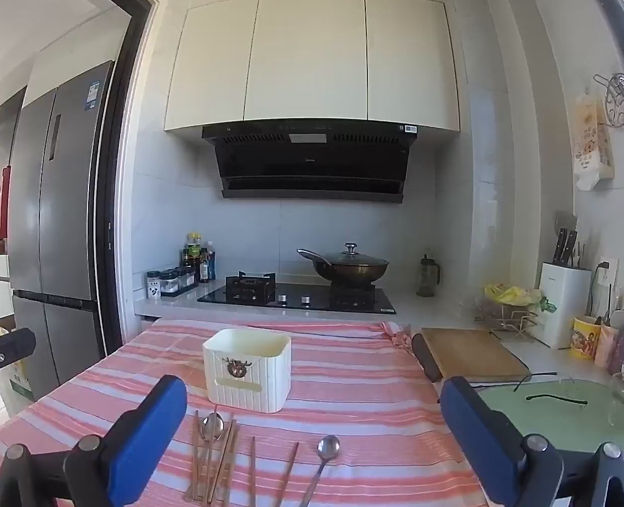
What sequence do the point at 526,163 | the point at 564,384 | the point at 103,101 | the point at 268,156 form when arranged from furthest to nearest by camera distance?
the point at 268,156, the point at 103,101, the point at 526,163, the point at 564,384

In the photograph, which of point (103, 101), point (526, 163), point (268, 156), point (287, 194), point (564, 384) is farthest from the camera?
point (287, 194)

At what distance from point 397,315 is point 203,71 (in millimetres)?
1304

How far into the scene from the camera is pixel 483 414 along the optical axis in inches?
3.11

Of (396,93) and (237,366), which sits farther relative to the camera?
(396,93)

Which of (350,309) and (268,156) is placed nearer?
(350,309)

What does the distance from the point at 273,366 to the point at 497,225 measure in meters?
0.93

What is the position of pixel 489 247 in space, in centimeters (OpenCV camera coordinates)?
(64.1, -3.6, 99.1)

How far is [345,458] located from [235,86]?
1.32 metres

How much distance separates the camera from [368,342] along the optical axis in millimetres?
913

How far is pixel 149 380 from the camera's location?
59.7cm

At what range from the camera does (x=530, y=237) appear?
0.86 m

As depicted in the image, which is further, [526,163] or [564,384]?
[526,163]

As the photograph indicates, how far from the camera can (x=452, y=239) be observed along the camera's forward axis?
1192mm

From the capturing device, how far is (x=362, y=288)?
121.5 cm

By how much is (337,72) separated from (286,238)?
33.04 inches

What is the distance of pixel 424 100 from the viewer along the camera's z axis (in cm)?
108.1

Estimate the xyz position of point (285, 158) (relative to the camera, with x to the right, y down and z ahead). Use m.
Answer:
(-0.118, -0.432, 1.351)

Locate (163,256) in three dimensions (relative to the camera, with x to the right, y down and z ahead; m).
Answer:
(-0.667, 0.003, 1.286)

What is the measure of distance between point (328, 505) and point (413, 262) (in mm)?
1318

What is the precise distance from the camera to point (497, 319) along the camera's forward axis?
0.84m

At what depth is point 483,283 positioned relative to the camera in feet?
3.29

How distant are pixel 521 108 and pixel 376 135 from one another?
594 mm
